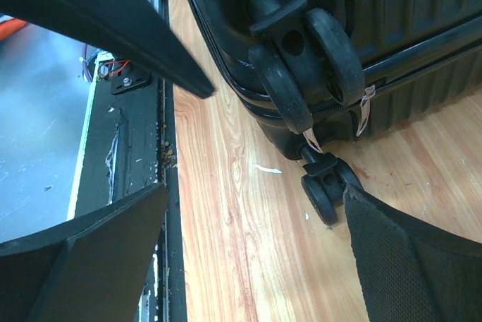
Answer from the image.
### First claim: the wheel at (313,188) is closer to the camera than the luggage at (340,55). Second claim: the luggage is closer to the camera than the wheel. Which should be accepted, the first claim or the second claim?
the second claim

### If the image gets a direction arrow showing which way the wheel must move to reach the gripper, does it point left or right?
left

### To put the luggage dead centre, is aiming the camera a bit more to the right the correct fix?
yes

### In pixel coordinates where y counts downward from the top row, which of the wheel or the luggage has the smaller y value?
the luggage

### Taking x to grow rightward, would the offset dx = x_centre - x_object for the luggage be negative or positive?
negative

